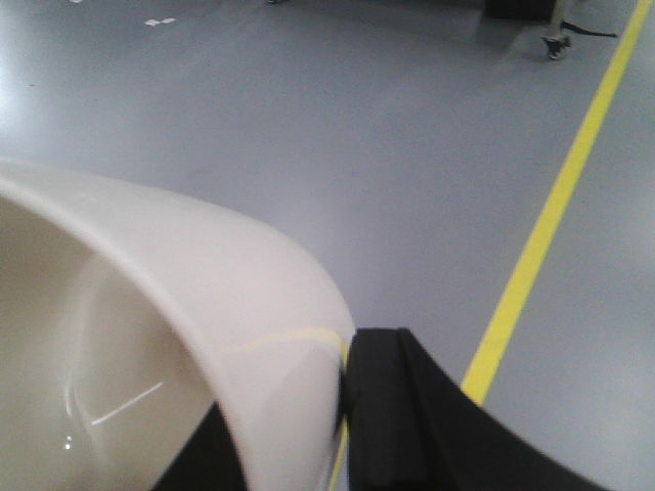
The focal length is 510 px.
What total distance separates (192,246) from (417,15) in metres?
2.437

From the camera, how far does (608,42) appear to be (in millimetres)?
2034

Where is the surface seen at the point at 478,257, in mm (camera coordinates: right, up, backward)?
(415, -78, -1389)

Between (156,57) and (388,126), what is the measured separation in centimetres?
114.2

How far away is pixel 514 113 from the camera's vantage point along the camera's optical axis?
178.9 cm

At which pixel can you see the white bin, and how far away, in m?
(193, 307), 0.092 m

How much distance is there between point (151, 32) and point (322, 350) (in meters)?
2.625

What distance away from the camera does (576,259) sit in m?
1.360

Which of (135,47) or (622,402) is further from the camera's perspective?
(135,47)

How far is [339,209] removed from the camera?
1.549m

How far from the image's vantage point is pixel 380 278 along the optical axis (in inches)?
53.80

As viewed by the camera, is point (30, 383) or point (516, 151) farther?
point (516, 151)

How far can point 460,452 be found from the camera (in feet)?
0.240

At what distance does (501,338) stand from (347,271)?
1.398 ft

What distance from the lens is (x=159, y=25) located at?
2.454 m

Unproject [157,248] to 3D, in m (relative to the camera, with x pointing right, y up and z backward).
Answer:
(-0.033, -0.004, -0.098)

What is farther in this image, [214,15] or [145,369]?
[214,15]

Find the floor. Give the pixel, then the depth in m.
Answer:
(339,133), 1.797 m

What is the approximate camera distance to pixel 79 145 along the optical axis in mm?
1878
